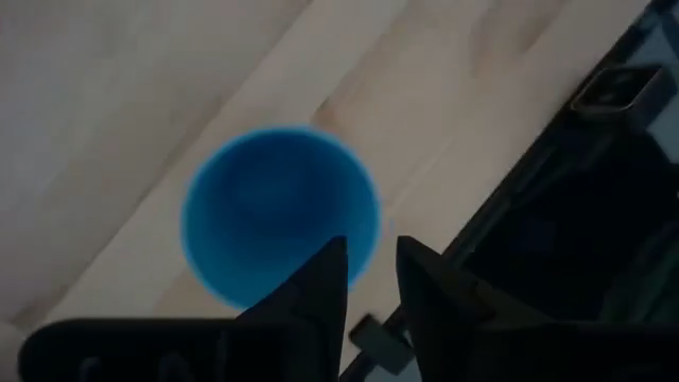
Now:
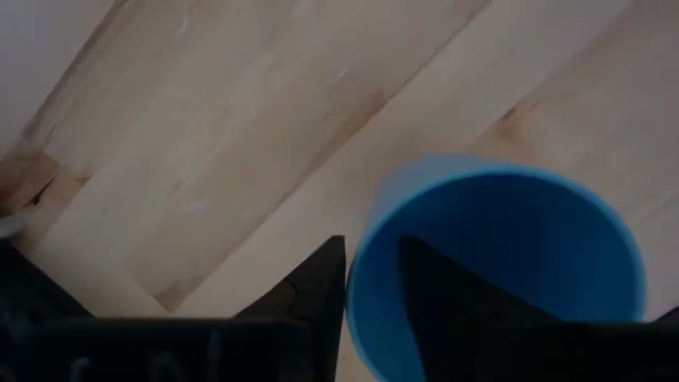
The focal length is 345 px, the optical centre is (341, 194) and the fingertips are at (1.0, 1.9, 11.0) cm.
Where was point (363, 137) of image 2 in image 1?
[211, 134]
